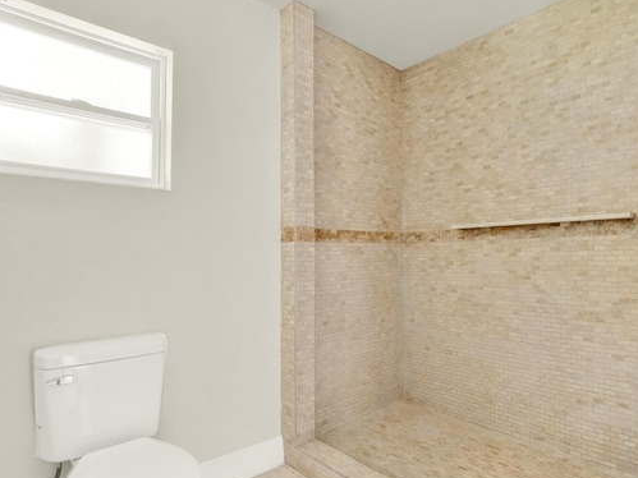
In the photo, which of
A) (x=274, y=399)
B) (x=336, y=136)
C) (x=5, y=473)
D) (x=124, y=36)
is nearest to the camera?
(x=5, y=473)

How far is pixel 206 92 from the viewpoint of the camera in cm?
219

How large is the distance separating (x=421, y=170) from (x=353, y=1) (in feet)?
4.26

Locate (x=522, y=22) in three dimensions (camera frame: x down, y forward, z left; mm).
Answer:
(-1417, 2526, -1335)

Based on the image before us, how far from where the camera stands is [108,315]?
1.84 meters

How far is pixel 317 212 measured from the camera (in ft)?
8.98

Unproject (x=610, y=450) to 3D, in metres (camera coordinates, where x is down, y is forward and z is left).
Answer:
(1.18, 2.07, -1.63)

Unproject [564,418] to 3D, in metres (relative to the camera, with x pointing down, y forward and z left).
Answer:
(1.08, 2.26, -1.48)

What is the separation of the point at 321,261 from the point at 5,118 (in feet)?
5.81

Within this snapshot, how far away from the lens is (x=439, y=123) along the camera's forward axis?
3.02m

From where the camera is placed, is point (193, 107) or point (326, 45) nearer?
point (193, 107)

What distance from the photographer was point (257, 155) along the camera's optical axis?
7.82ft

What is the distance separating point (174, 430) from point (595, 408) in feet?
7.56

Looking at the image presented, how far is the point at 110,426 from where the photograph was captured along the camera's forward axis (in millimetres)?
1657

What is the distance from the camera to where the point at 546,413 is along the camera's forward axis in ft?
7.66

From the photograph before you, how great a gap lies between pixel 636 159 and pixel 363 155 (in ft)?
5.58

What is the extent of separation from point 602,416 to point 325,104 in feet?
8.48

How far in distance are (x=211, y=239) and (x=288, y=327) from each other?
708 mm

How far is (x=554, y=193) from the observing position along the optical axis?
7.71ft

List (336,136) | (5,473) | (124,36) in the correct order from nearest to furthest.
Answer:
(5,473)
(124,36)
(336,136)

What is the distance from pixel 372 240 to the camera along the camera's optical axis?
3.05m

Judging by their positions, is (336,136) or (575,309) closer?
(575,309)

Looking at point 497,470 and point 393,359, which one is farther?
point 393,359
